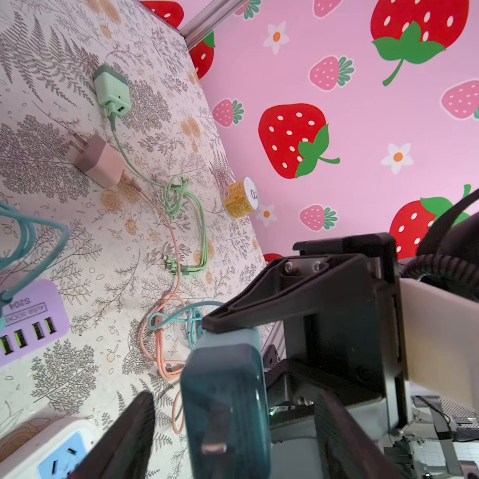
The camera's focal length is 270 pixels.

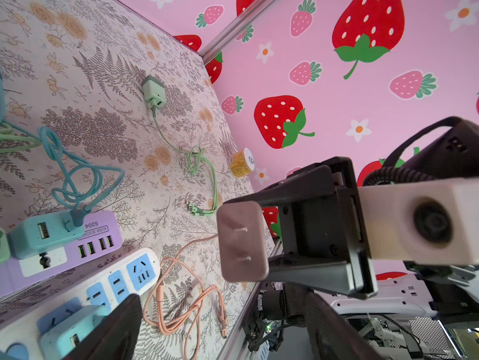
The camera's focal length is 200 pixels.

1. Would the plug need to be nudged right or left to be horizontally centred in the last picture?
right
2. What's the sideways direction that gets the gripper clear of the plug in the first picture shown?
right
